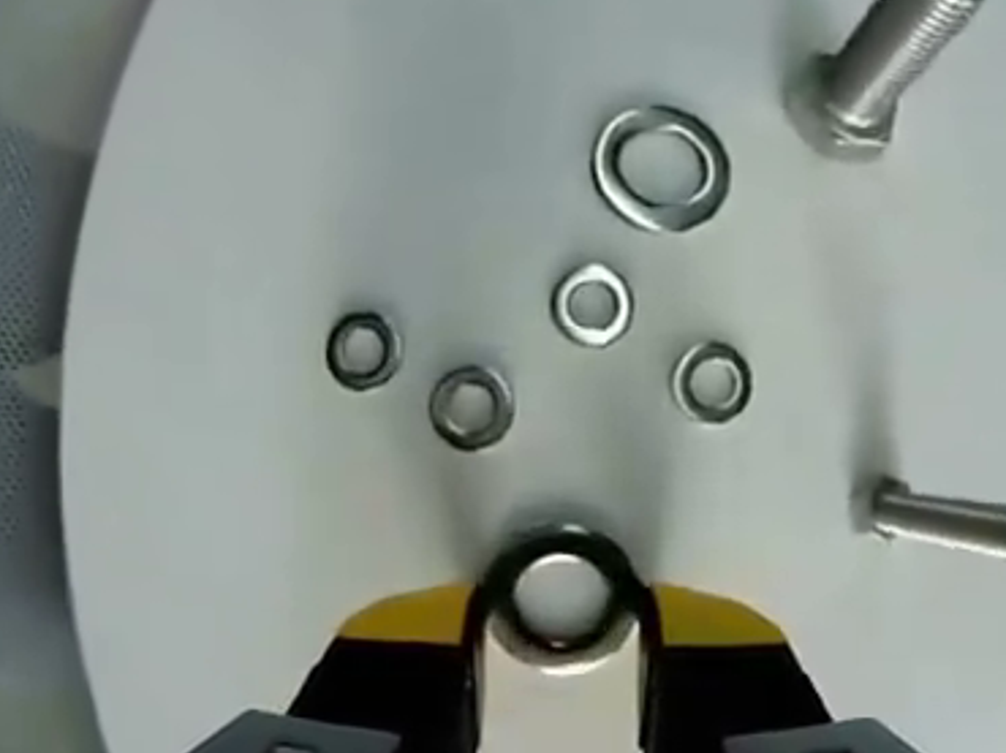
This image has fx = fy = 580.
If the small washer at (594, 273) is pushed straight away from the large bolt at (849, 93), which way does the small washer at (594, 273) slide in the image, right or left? left
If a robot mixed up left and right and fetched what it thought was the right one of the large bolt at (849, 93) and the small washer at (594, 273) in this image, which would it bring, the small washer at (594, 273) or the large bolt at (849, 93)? the small washer
